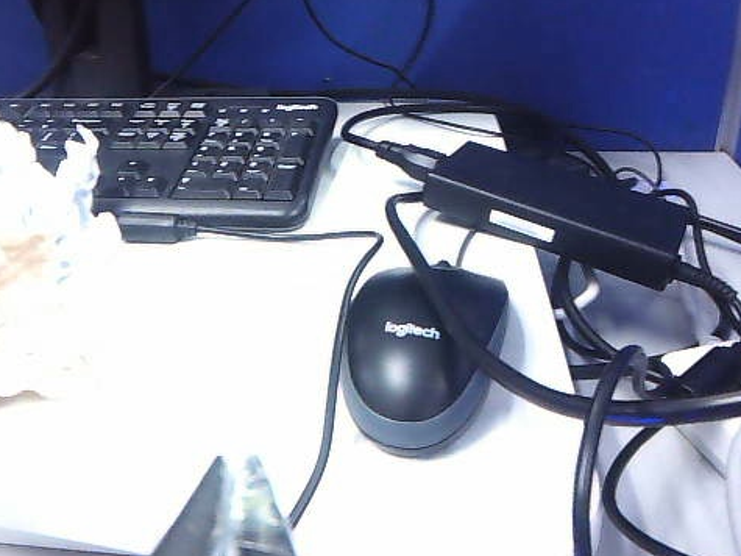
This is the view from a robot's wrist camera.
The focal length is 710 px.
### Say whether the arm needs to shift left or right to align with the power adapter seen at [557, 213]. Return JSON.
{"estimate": "right"}

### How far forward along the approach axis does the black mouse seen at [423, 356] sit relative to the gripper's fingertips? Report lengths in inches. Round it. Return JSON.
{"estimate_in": 5}

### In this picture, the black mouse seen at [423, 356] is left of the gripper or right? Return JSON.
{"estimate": "right"}

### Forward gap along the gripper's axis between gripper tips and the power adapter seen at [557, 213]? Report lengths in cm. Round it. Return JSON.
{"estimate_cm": 24}

